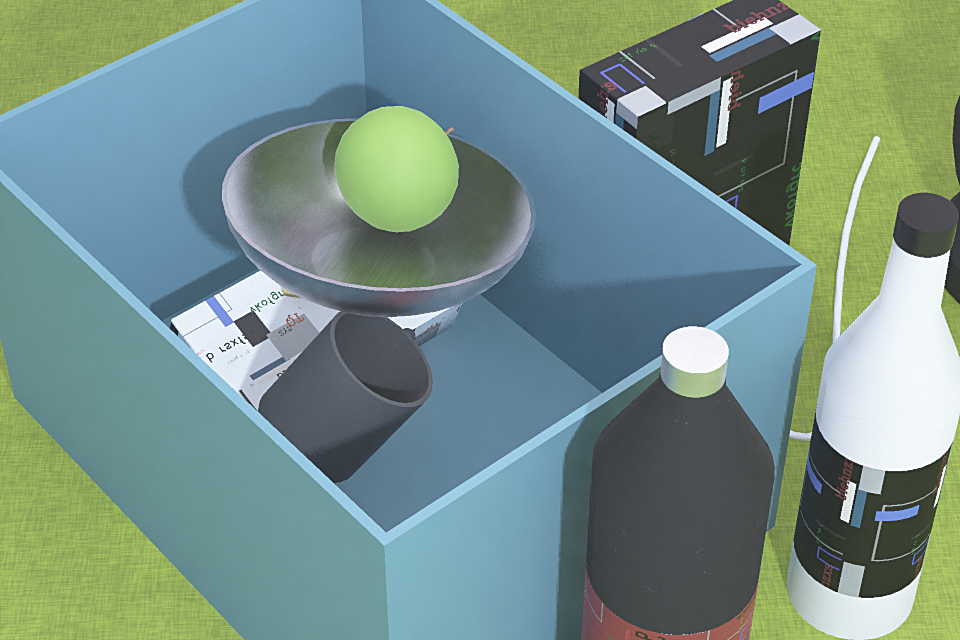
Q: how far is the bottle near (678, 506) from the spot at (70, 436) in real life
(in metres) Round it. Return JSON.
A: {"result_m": 0.5}
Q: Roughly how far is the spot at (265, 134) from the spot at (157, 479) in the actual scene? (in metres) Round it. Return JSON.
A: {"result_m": 0.3}
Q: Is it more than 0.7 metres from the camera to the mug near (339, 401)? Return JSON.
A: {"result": true}
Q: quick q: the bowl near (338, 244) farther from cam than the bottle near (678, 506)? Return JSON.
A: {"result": true}
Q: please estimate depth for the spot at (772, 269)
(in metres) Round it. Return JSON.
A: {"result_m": 1.1}
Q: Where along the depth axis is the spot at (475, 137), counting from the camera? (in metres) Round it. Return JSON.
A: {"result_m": 1.3}
